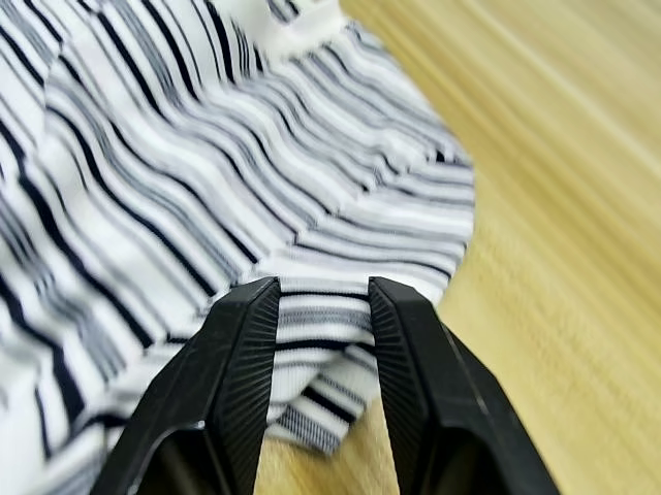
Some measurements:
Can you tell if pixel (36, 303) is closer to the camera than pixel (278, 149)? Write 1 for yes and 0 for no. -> 1
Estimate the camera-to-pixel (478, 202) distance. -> 0.15 m from the camera.
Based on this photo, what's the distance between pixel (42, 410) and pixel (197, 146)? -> ~0.11 m
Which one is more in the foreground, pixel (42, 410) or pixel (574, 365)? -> I'd say pixel (42, 410).
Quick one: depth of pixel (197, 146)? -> About 0.13 m from the camera.
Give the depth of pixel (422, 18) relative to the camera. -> 0.22 m or so.
